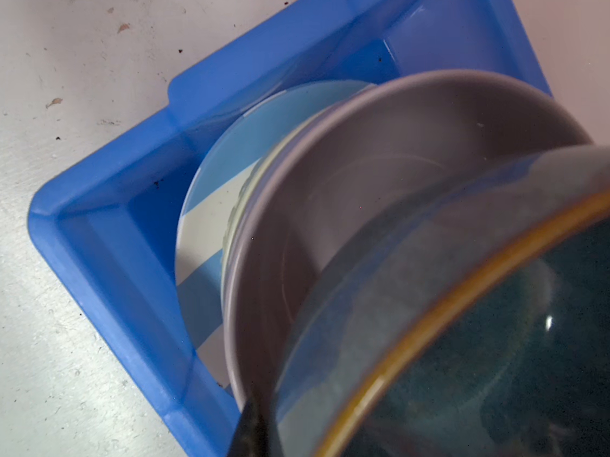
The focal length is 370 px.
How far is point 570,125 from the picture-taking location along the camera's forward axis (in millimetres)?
131

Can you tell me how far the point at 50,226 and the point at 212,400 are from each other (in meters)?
0.117

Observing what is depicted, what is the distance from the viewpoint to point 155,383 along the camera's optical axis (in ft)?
0.535

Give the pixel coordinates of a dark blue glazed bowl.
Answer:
(600, 359)

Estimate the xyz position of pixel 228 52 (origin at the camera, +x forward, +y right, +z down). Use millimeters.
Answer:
(154, -34, -72)

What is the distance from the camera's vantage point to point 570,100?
12.29 inches

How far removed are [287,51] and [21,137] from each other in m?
0.187

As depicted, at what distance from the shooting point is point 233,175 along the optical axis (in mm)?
205

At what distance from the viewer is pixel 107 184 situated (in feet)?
0.513

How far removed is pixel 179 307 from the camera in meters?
0.205

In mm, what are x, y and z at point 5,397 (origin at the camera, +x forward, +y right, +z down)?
(239, -202, 106)

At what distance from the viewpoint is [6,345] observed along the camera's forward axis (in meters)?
0.235

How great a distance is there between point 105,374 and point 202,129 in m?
0.185

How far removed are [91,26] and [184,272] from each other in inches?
6.45

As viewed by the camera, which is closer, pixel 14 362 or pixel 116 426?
pixel 14 362

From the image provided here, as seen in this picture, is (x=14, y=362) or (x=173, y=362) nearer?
(x=173, y=362)

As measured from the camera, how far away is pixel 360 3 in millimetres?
163

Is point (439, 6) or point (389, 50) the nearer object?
point (439, 6)
